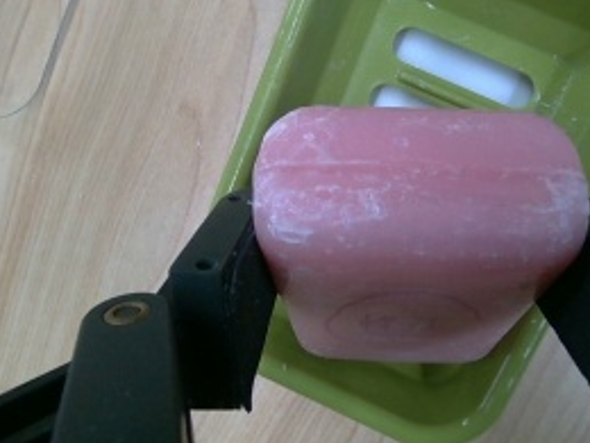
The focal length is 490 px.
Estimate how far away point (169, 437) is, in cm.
5.0
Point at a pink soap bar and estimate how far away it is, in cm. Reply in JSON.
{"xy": [420, 205], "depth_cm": 7.6}
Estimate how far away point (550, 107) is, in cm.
13.4
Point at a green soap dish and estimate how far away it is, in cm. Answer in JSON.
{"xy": [538, 7], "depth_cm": 12.2}
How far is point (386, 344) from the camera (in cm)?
9.8
